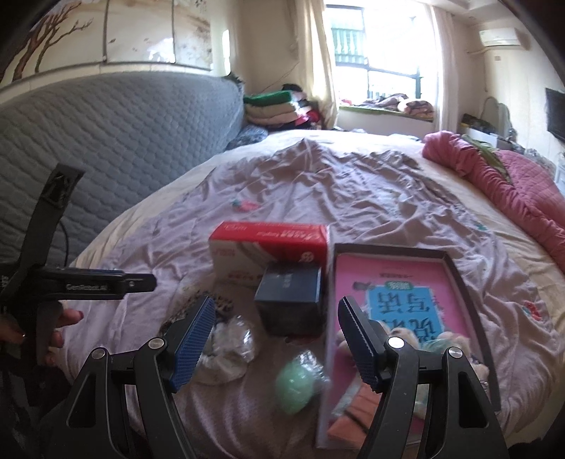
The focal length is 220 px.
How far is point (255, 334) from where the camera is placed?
26.3 cm

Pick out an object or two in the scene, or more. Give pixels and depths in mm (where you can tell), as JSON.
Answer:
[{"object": "clear plastic wrap", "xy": [233, 347]}, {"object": "red-and-white carton", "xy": [268, 244], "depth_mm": 300}, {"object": "black box", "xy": [289, 300], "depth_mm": 237}, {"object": "green soft ball", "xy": [295, 383], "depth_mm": 177}]

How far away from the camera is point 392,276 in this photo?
0.319 meters

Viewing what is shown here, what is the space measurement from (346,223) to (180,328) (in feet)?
1.458

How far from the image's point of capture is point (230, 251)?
1.030 feet

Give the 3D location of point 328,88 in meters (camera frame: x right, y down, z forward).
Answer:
(0.589, -1.812, 2.074)

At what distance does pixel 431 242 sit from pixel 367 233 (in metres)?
0.156

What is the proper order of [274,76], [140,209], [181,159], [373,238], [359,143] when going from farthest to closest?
[274,76], [359,143], [181,159], [140,209], [373,238]

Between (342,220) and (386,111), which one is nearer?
(342,220)

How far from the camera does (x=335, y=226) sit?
0.464 m

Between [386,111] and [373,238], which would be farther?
[386,111]

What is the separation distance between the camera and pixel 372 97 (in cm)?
270.3

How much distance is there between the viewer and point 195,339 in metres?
0.085

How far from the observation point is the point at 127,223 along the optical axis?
1.722 feet

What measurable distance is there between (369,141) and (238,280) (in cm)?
135.0

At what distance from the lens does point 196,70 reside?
1222mm

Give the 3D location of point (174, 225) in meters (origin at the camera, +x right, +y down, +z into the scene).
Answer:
(-0.258, -0.042, 0.501)

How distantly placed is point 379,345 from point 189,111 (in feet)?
4.129
